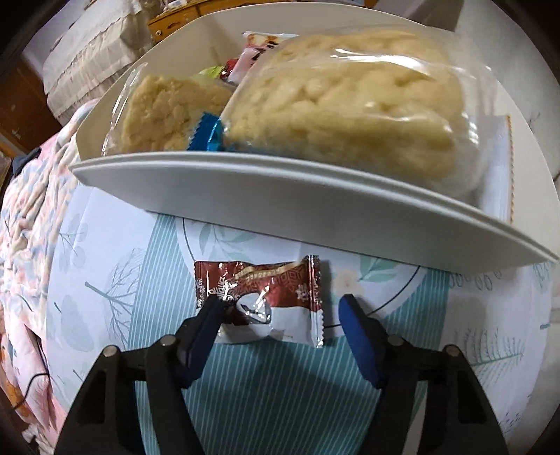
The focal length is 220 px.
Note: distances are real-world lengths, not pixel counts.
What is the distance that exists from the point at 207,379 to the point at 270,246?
0.333 feet

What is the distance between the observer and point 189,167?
0.058 metres

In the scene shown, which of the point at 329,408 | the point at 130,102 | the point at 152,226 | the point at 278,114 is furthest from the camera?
the point at 152,226

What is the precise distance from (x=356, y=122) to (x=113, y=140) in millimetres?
127

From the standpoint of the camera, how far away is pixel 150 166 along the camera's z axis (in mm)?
61

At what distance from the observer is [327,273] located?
0.128 meters

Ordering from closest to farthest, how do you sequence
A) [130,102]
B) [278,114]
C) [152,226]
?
[278,114]
[130,102]
[152,226]

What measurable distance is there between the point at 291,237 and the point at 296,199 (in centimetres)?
6.1

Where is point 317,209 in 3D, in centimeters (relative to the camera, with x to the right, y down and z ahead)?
(1.2, -1.0, 7.0)

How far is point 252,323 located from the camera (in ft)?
0.370

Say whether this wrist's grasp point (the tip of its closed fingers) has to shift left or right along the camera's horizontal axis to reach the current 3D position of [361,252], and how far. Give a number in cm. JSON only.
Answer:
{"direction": "right", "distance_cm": 4.6}

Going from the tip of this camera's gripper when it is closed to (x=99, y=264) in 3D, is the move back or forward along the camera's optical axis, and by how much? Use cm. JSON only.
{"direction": "forward", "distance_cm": 2.2}

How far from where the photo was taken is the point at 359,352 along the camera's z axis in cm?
7.9

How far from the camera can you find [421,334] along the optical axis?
109mm

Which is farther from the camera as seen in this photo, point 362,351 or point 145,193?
point 145,193

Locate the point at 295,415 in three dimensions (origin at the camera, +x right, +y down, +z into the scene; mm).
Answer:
(10, 113, 104)

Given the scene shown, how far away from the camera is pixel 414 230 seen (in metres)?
0.062

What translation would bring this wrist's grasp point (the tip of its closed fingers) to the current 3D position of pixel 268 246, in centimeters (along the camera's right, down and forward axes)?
(-0.9, -3.3, 0.8)

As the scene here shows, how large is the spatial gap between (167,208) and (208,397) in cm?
13.3

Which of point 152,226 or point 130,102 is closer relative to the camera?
point 130,102

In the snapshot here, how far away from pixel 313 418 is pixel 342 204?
0.436 feet

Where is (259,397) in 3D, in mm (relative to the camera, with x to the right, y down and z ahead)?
(-14, 101, 110)

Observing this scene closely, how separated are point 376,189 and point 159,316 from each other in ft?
0.512

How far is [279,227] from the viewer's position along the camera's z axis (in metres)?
0.108

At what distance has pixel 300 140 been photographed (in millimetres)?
61

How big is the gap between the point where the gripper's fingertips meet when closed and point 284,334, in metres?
0.024
